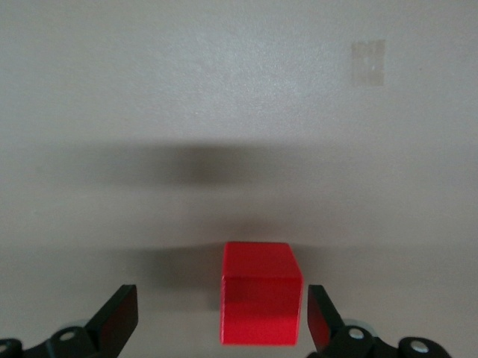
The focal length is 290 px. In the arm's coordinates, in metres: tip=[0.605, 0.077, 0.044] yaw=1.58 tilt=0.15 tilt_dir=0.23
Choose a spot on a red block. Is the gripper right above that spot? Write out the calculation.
Red block: pixel (263, 281)
Going straight down, the gripper lands at: (223, 287)
Offset right in the image ≈ 0.023 m
Offset up in the image ≈ 0.002 m
Image right, in the arm's axes = (cos(yaw), sin(yaw)) = (cos(1.58), sin(1.58)) = (-0.009, 1.000)
Image up, in the arm's axes = (-sin(yaw), cos(yaw)) = (-1.000, -0.009)
Move = offset right × image right + offset up × image up = 0.023 × (-0.009, 1.000) + 0.002 × (-1.000, -0.009) = (-0.002, 0.023) m
Goal = tip + move = (0.605, 0.077) + (-0.002, 0.023) = (0.603, 0.100) m
Length of the move = √((-0.002)² + 0.023²) = 0.023 m
Lined up (within 0.02 m)? 0.023 ≥ 0.02, so no
